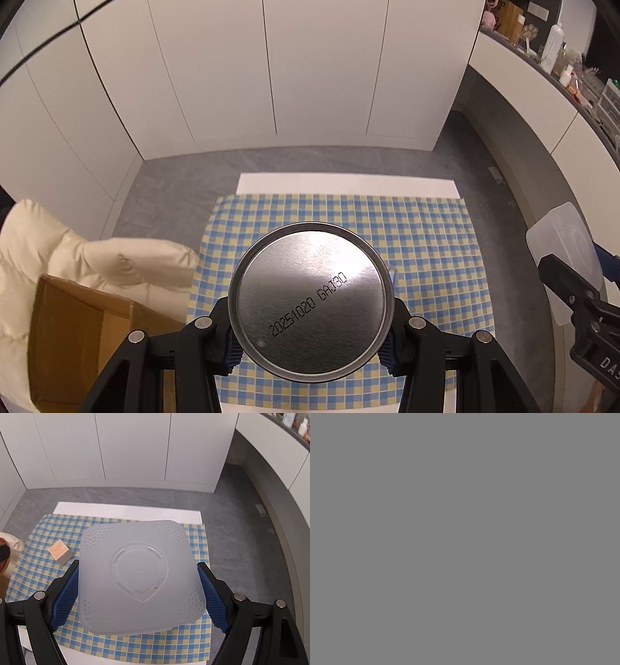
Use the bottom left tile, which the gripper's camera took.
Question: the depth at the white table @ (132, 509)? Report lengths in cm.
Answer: 56.7

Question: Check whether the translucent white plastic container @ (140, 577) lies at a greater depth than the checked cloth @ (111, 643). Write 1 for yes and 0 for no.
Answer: 0

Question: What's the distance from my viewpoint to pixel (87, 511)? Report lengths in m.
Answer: 0.548

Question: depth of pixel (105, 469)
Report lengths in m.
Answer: 1.125

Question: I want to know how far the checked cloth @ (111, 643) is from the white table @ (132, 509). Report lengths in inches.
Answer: 17.2

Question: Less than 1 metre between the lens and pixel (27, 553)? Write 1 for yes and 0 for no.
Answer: 1

